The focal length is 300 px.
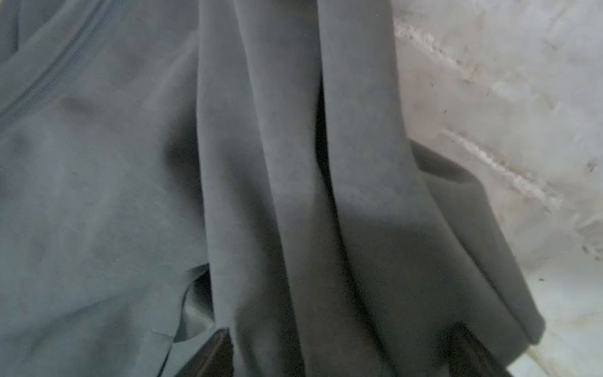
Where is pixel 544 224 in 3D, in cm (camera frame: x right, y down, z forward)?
(12.4, 1.7, 13.7)

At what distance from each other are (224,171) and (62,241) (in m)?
0.08

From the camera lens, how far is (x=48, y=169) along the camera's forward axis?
0.15 metres

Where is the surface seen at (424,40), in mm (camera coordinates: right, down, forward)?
(73, -82, 165)

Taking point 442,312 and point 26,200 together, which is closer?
point 442,312

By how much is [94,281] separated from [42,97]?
0.10m

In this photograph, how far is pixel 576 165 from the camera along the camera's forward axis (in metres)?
0.14

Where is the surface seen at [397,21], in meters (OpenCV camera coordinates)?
(0.059, -0.095, 0.172)

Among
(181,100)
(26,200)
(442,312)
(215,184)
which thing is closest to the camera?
(442,312)

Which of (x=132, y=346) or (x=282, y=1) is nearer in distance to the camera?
(x=282, y=1)

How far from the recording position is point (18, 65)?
174mm

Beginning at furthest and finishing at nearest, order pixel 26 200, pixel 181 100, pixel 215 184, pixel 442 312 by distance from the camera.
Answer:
pixel 26 200 > pixel 181 100 > pixel 215 184 > pixel 442 312

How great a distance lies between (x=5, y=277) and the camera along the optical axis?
0.15 meters

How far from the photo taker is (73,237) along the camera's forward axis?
0.14 metres

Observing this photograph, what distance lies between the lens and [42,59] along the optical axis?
6.80 inches

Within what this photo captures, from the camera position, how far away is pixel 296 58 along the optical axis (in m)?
0.10

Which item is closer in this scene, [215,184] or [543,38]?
[215,184]

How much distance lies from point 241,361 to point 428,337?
0.178 feet

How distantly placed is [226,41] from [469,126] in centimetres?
12.8

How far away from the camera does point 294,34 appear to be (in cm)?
10.0

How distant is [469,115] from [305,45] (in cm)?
10.7

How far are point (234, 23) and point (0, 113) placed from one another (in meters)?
0.14

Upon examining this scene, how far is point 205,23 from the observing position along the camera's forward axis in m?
0.12
